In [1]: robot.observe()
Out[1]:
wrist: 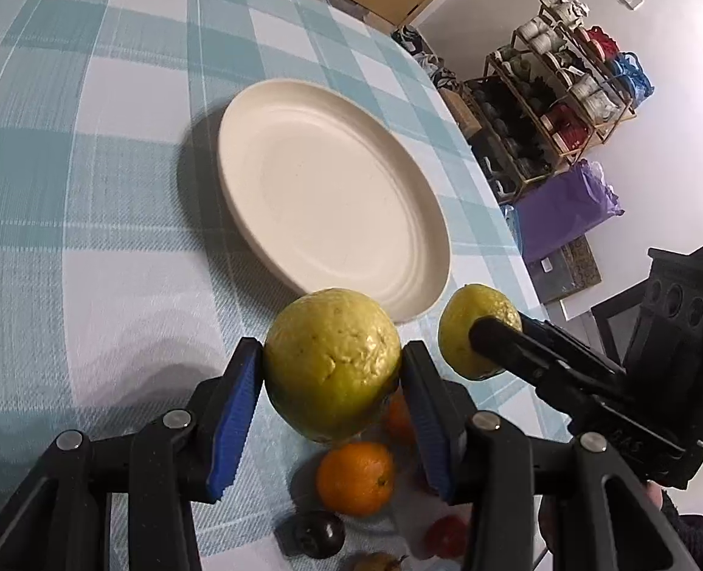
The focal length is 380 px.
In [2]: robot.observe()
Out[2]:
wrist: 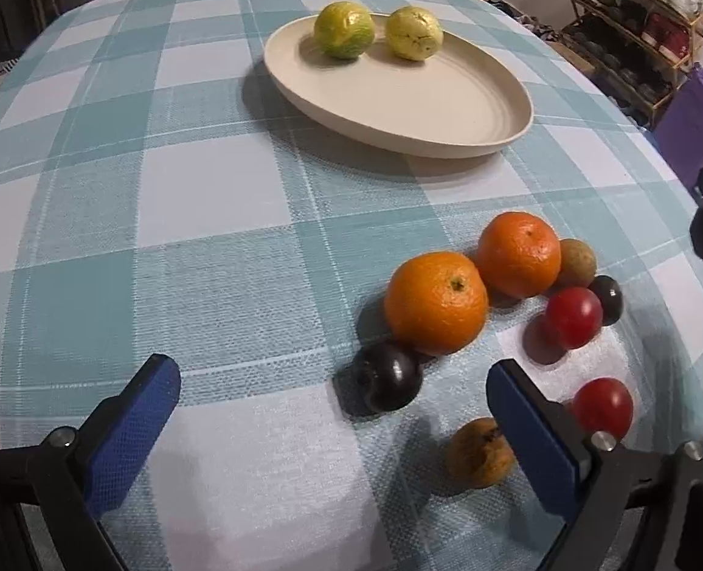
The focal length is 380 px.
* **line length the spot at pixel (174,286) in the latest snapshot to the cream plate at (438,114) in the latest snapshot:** 20.4 centimeters.
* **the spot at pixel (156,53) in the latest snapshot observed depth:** 24.6 centimeters.
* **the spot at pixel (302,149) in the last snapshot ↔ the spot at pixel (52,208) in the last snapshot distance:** 15.1 centimeters.
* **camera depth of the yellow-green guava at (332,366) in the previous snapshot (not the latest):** 10.6 centimeters.
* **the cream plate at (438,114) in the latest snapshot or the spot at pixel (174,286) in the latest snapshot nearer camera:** The spot at pixel (174,286) in the latest snapshot.
